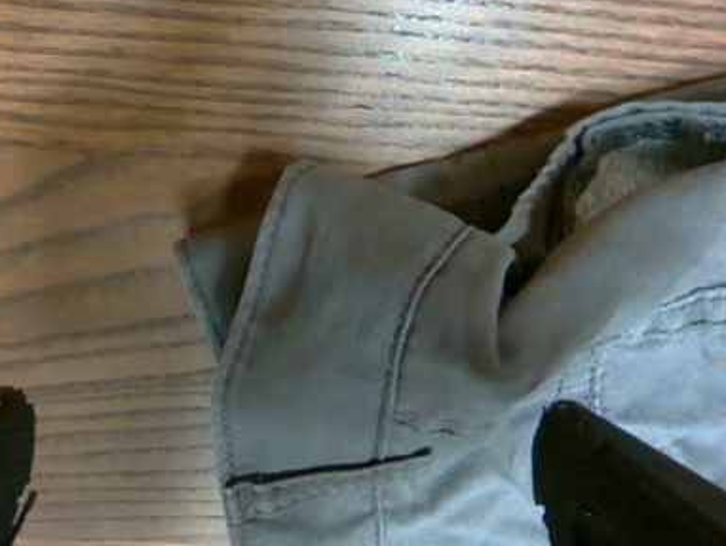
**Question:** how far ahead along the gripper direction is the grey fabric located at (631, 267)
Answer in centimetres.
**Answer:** 4.8

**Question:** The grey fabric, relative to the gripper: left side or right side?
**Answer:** right

